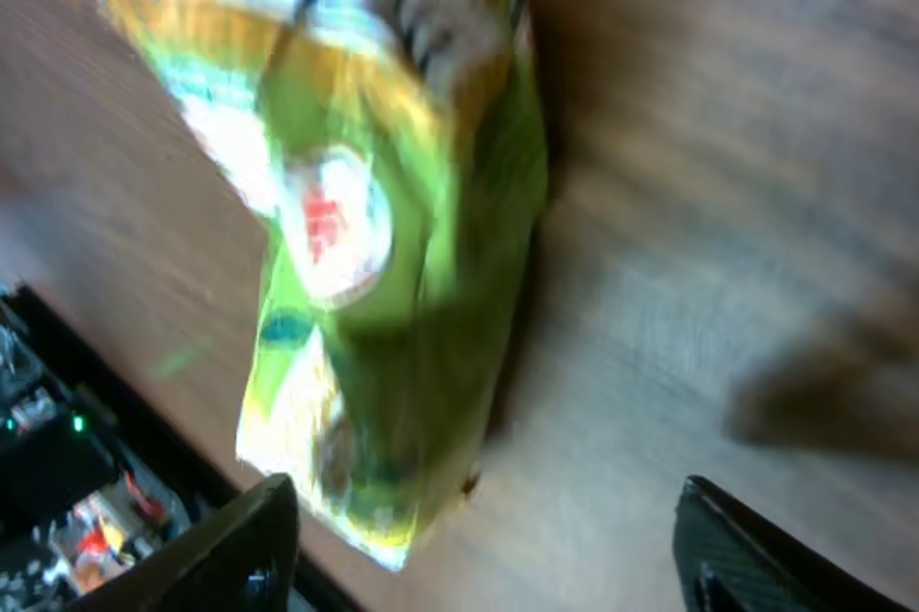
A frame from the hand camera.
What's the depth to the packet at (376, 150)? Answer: ~81 millimetres
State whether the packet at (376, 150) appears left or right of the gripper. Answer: left
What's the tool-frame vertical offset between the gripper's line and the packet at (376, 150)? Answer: up: 58 millimetres
